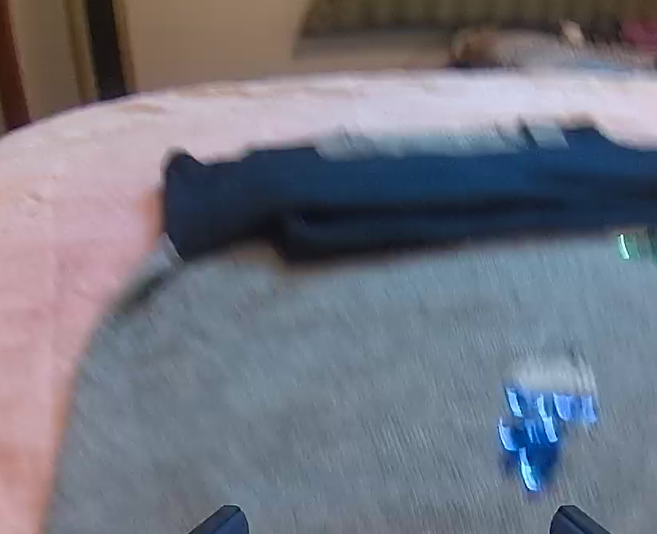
[request] Determine whether pixel [573, 514] is located at a distance greater than 15 cm from the camera.
[reply] no
[request] Determine whether pixel [191, 368] is located at a distance greater than 30 cm from the camera.
[reply] no
[request] Determine whether pixel [459, 445] is located at a distance greater than 10 cm from the camera.
[reply] yes
